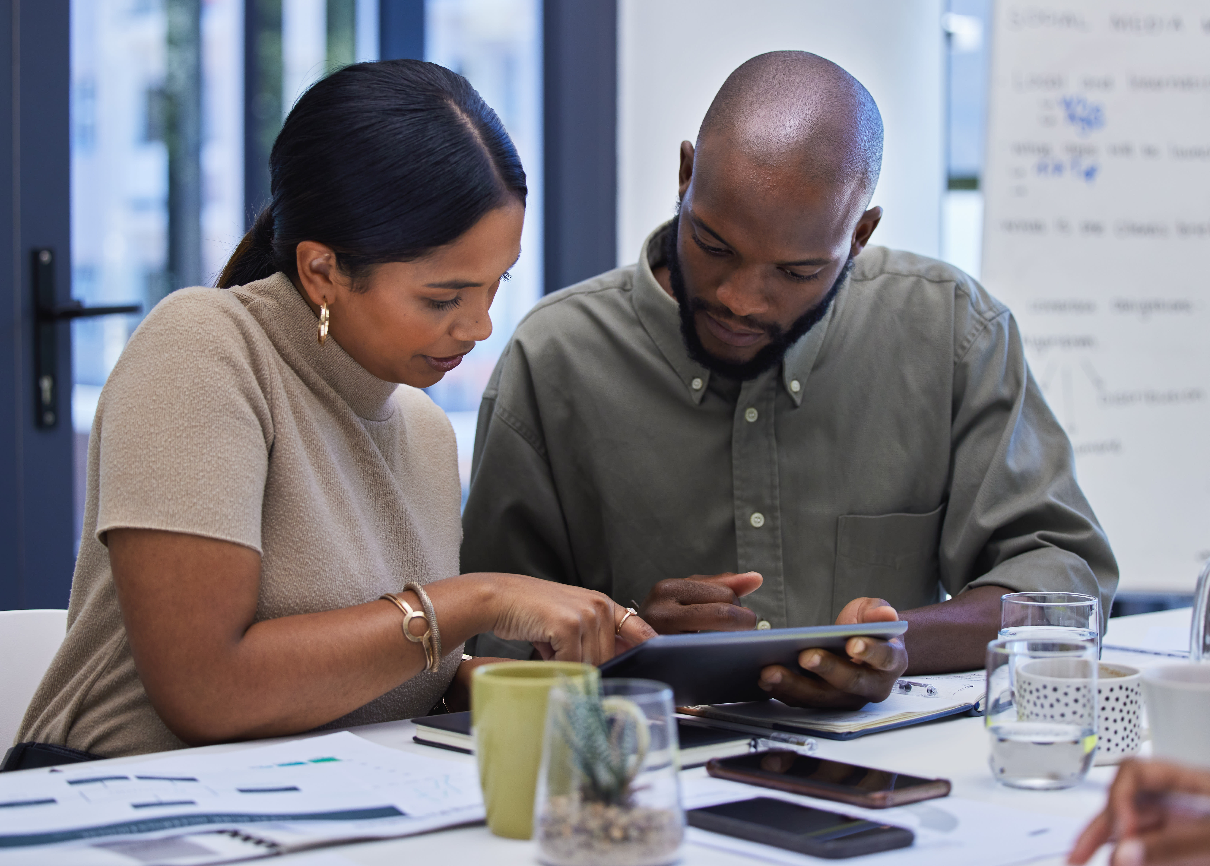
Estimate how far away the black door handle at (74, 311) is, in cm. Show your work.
Edge pixels: (47, 247), (47, 429)
Real size across the view ≈ 19.4 cm
Size in pixels = 429 - 247 = 182 px
Focal length ≈ 2900 px
Depth = focal length × real size / size in pixels = 2900 × 19.4 / 182 = 309.1 cm
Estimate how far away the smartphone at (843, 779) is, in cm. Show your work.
Edge pixels: (717, 759), (934, 798)
Real size across the view ≈ 13.9 cm
Size in pixels = √((934 - 717)² + (798 - 759)²) = 220 px
Depth = focal length × real size / size in pixels = 2900 × 13.9 / 220 = 183.2 cm
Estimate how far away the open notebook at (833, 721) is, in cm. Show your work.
Edge pixels: (678, 712), (985, 671)
Real size across the view ≈ 22.0 cm
Size in pixels = √((985 - 678)² + (712 - 671)²) = 310 px
Depth = focal length × real size / size in pixels = 2900 × 22.0 / 310 = 205.8 cm
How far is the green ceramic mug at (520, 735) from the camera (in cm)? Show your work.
Edge pixels: (529, 661), (529, 839)
Real size across the view ≈ 10.6 cm
Size in pixels = 839 - 661 = 178 px
Depth = focal length × real size / size in pixels = 2900 × 10.6 / 178 = 172.7 cm
